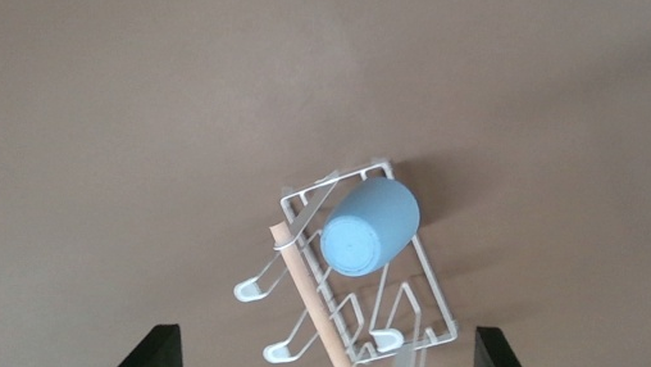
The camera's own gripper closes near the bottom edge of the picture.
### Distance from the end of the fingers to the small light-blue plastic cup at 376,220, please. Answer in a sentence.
The gap from the gripper tips to the small light-blue plastic cup at 376,220 is around 9.7 inches.

